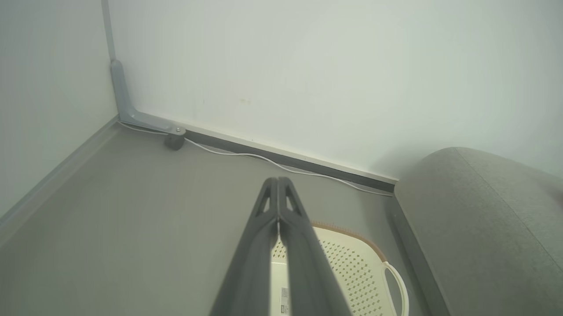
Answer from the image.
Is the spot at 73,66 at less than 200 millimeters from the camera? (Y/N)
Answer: N
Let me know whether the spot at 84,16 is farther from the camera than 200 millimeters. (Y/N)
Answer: Y
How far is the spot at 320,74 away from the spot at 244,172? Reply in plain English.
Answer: Best guess: 405 millimeters.
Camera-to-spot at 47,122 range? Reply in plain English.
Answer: The camera is 439 millimeters from the spot at 47,122.
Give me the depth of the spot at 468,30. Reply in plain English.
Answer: Roughly 526 millimeters from the viewpoint.
